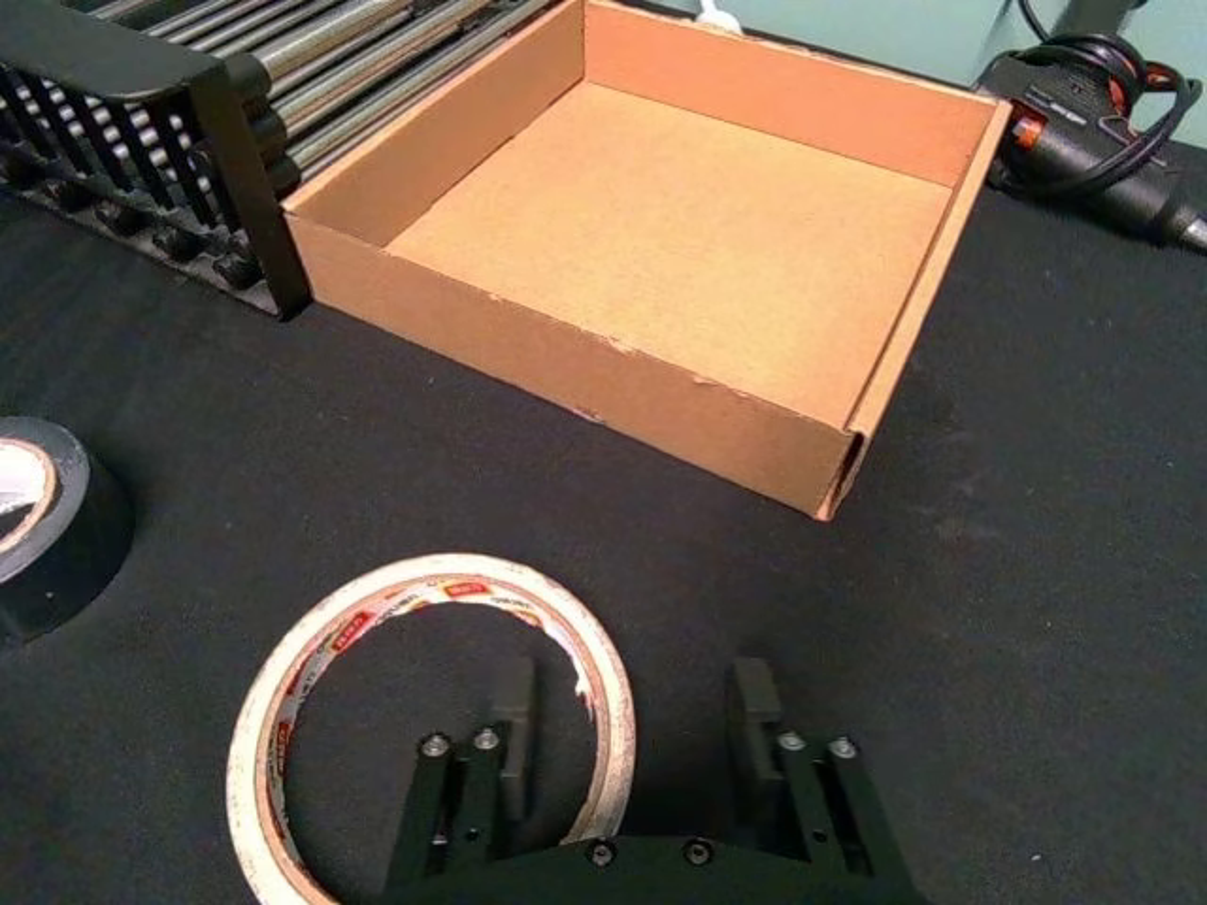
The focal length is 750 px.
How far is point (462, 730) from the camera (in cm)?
18.0
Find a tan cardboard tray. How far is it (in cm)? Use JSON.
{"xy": [681, 227], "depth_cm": 30.0}
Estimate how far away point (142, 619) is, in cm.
19.6
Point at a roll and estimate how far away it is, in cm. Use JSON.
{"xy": [65, 510], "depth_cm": 18.7}
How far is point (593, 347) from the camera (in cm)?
21.3
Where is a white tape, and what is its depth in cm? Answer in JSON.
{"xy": [408, 585], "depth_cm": 19.5}
